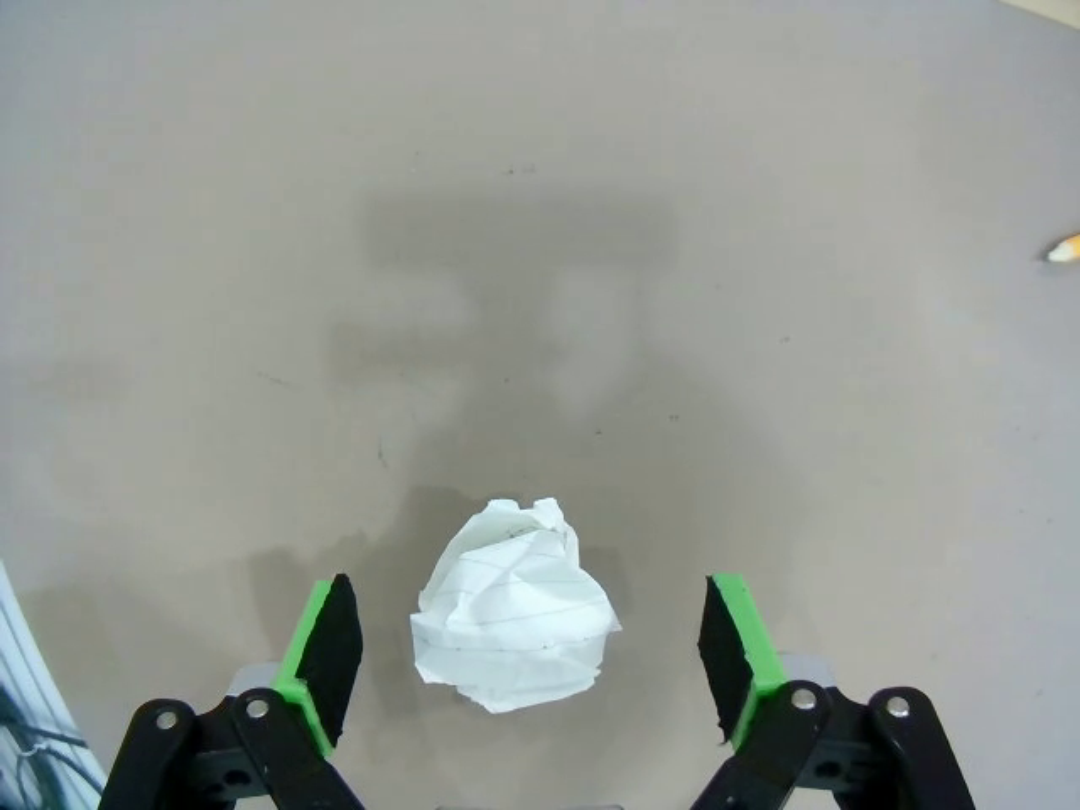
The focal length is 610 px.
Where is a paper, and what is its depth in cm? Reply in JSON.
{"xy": [512, 625], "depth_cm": 12.3}
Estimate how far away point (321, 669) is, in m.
0.106
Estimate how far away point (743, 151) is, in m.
0.147
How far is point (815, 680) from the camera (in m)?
0.094
